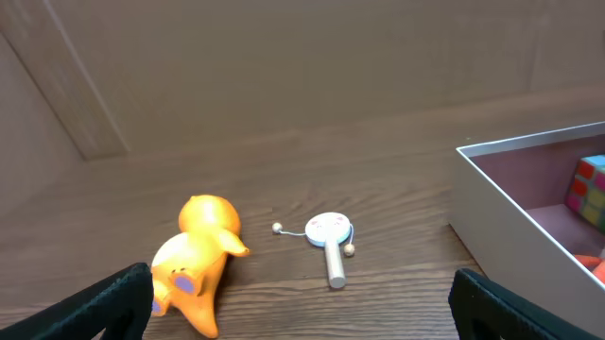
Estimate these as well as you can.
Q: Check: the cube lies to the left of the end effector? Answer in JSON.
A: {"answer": false}
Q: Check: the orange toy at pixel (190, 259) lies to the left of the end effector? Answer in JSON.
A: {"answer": true}
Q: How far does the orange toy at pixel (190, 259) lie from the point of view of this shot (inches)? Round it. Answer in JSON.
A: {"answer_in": 10}
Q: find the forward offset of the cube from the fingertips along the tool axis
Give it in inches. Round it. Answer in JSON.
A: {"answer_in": 7}
